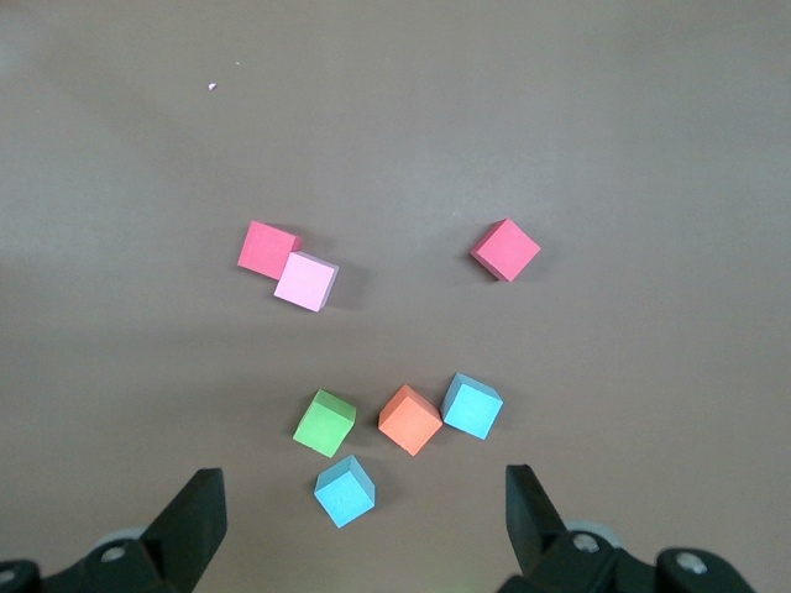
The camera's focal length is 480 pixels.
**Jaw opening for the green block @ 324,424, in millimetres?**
About 60mm, judging by the image.

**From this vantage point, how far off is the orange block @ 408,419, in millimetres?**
About 631mm.

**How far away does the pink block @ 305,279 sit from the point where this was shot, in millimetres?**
It's roughly 599mm from the lens.

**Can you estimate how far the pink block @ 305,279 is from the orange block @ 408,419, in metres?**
Close to 0.226m.

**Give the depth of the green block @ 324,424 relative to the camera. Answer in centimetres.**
That's 62.9cm.

